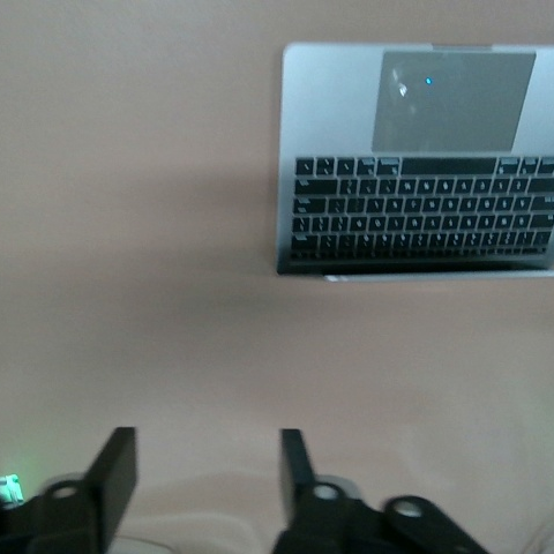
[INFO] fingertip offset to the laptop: 19.4cm to the right, 15.2cm up and 26.4cm forward.
